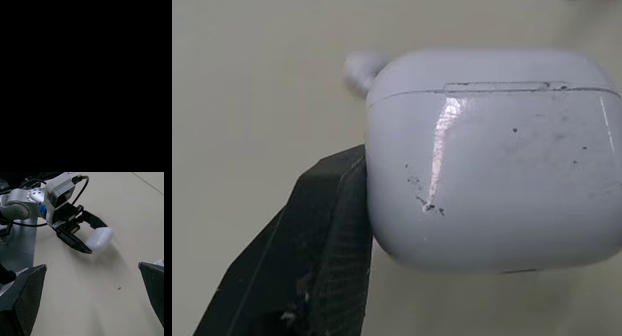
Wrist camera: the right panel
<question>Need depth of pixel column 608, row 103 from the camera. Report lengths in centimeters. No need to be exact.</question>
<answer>9 centimeters</answer>
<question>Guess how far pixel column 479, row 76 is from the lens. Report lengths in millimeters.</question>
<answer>89 millimeters</answer>
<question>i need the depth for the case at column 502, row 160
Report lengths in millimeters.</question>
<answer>82 millimeters</answer>
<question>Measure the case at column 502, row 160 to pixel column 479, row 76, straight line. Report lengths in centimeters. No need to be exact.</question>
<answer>2 centimeters</answer>
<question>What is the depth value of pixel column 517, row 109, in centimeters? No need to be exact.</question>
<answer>8 centimeters</answer>
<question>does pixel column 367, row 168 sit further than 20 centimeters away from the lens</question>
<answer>No</answer>
